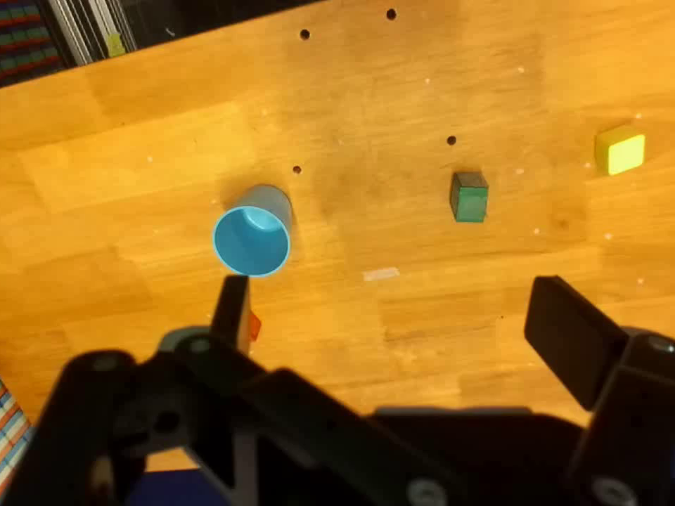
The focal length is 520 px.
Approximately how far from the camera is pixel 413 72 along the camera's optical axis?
51.8cm

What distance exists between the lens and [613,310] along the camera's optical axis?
63.6cm

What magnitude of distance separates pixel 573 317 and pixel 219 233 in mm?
451

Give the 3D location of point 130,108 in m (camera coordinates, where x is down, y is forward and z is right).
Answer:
(-0.161, 0.559, -0.230)

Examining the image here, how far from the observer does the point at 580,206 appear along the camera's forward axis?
1.881ft

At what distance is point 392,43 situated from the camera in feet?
1.663

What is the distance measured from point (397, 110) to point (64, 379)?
0.487 m

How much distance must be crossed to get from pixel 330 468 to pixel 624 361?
7.7 cm

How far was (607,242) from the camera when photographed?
1.941ft

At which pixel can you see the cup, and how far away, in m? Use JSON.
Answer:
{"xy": [251, 241], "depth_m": 0.591}

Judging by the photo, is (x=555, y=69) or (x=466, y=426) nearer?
(x=466, y=426)

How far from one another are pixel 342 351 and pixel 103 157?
39.2cm

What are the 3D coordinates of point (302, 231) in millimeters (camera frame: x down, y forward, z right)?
(-26, 615, -42)

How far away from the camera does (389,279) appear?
637mm

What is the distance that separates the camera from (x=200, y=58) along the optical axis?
52.6cm

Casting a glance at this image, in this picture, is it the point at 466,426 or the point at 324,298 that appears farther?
the point at 324,298

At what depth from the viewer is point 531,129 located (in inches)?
21.15
